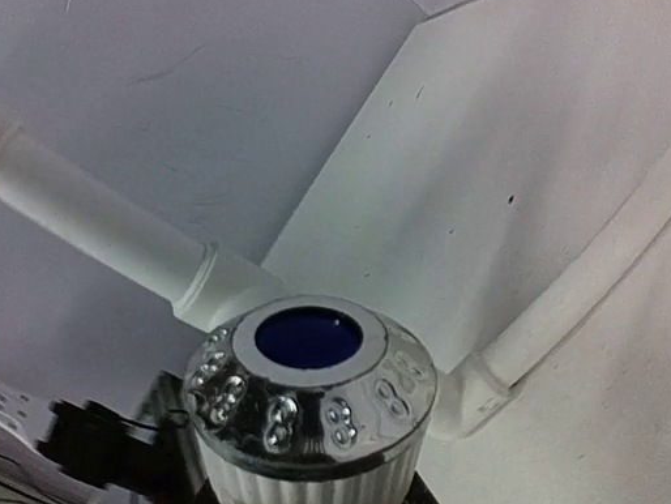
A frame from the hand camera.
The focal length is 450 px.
**Question:** How far is point <581, 370> to the white faucet at <310, 388>? Reply in plain English.
**Answer:** Taking depth into account, point <581, 370> and the white faucet at <310, 388> are 20.0 centimeters apart.

**Question:** Guess how far point <538, 103> is from the lens. Reply in plain English.
**Answer:** The distance between the lens and point <538, 103> is 34.2 centimeters.

**Question:** camera to the white faucet at <310, 388> distance pls
Reply in plain English.
**Answer:** The camera's distance to the white faucet at <310, 388> comes out to 6.0 centimeters.

**Question:** Nearer to camera: point <575, 193>, or point <244, 206>? Reply in plain English.
**Answer:** Of point <575, 193> and point <244, 206>, the camera is closer to point <575, 193>.

